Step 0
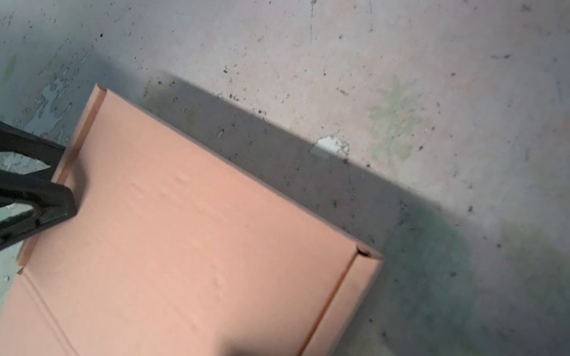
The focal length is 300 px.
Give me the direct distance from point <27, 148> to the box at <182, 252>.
11.1 cm
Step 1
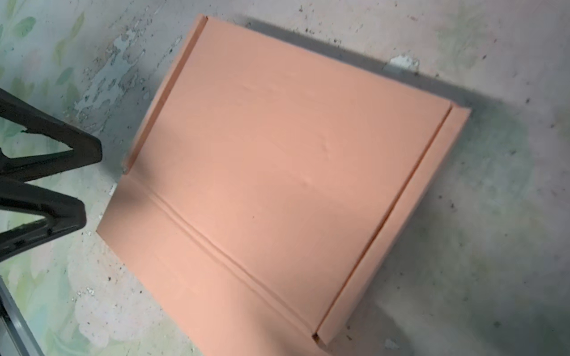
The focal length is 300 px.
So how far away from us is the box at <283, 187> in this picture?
13.8 cm
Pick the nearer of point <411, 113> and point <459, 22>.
point <411, 113>
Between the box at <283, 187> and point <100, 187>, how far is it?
19.6 cm
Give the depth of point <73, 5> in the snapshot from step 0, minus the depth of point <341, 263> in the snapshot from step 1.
14.2 cm
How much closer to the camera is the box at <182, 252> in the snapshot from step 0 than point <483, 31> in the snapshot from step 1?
5.7 cm
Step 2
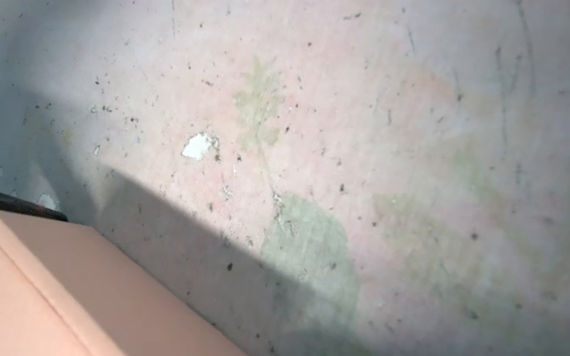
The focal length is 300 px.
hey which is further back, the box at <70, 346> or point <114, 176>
point <114, 176>
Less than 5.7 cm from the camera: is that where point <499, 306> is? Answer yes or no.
no
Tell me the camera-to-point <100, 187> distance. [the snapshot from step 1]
25.2 cm
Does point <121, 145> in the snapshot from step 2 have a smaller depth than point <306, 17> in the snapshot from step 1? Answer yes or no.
yes
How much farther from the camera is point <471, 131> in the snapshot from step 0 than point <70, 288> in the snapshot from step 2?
4.1 cm
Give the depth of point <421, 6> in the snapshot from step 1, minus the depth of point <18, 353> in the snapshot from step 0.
4.7 cm
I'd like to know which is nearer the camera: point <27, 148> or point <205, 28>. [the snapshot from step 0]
point <27, 148>
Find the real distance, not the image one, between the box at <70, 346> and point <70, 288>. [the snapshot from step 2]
1.6 cm
